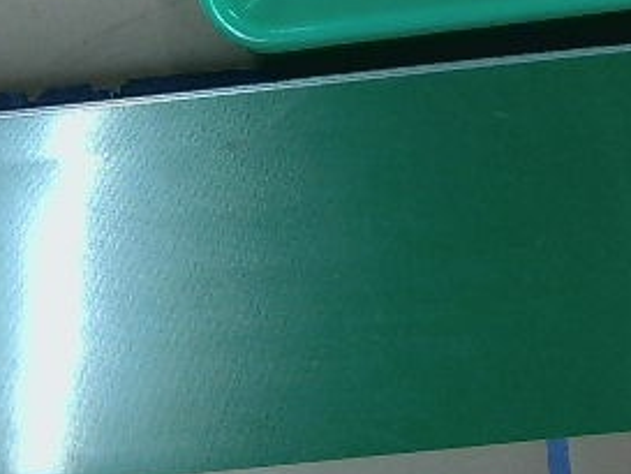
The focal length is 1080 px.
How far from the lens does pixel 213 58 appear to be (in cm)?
48.0

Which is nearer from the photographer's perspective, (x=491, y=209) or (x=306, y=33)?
(x=491, y=209)

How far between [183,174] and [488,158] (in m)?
0.117

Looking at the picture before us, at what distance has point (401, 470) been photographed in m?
0.515

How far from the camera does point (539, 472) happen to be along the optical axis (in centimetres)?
50.6

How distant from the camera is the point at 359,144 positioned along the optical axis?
16.10 inches

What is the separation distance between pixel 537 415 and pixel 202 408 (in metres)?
0.132

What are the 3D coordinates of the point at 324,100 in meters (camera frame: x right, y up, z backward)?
(0.003, 0.051, -0.407)

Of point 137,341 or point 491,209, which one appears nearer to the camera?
point 491,209

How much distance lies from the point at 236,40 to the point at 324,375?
0.464 ft

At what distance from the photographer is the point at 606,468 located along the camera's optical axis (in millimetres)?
500

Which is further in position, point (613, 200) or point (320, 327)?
point (320, 327)

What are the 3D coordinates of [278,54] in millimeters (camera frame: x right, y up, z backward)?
(-17, 80, -474)

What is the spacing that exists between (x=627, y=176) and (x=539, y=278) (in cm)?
5.2

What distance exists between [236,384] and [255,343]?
0.019m

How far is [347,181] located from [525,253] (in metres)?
0.074

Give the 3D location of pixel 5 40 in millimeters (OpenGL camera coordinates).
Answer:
(-135, 87, -492)

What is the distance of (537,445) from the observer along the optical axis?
502 millimetres

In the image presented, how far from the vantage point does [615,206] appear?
15.71 inches

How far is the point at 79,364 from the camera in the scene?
44.9cm

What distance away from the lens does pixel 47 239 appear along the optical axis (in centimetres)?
43.8
